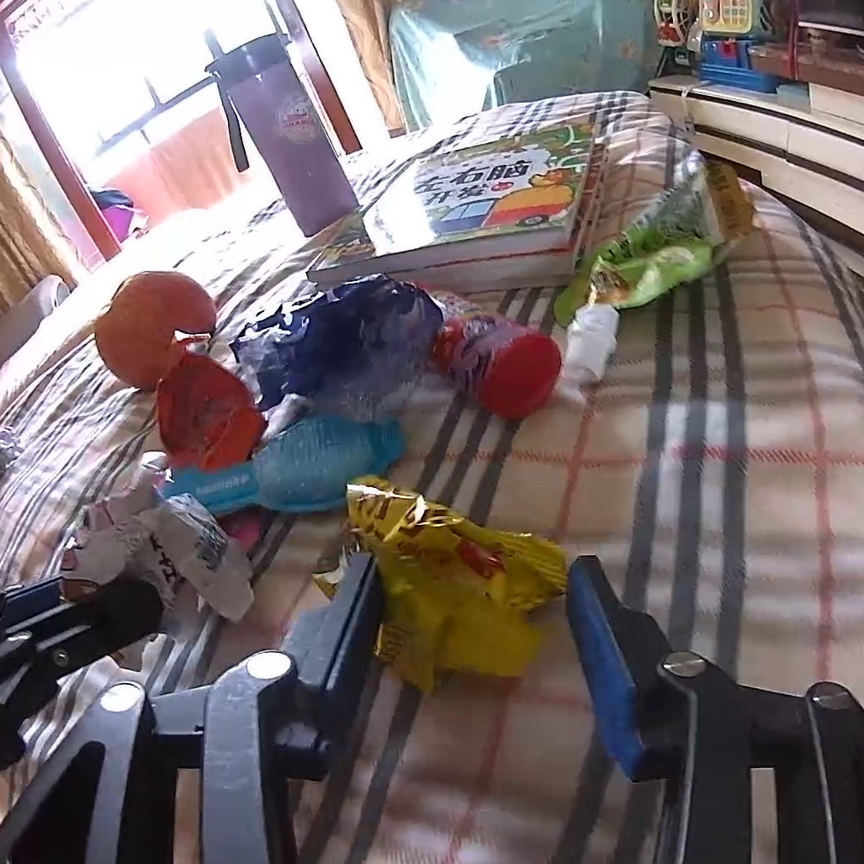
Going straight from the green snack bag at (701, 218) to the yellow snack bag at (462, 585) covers 0.20 meters.
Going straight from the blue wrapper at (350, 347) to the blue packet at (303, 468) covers 0.05 meters.
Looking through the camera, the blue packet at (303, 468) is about 0.19 meters away.
